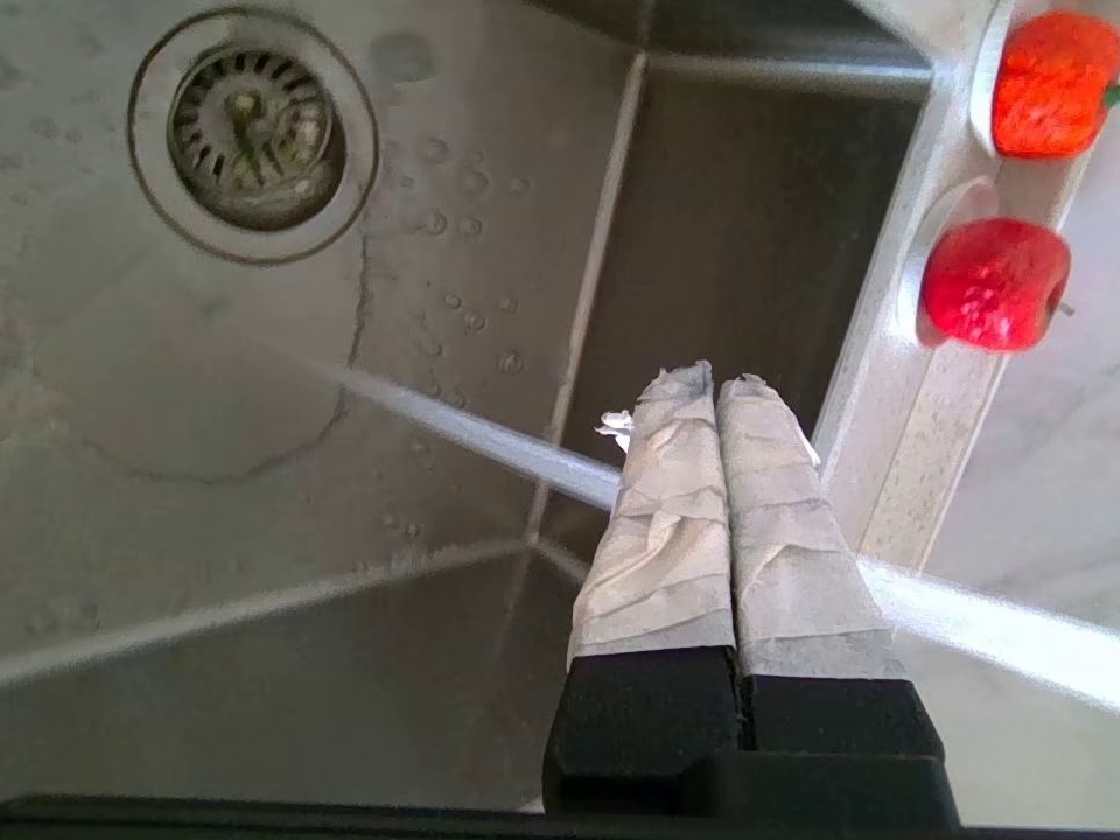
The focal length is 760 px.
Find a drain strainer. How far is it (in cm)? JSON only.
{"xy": [251, 112], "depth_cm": 38.0}
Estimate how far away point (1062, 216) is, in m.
0.488
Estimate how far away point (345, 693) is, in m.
0.431
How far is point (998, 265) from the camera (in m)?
0.435
